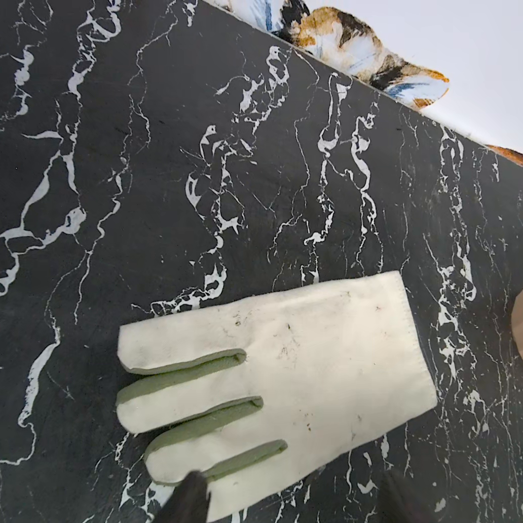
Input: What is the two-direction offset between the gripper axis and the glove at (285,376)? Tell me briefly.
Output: Shift 0.9 cm to the left and 8.4 cm down.
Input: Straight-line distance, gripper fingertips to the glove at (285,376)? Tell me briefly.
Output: Distance is 17.1 cm.
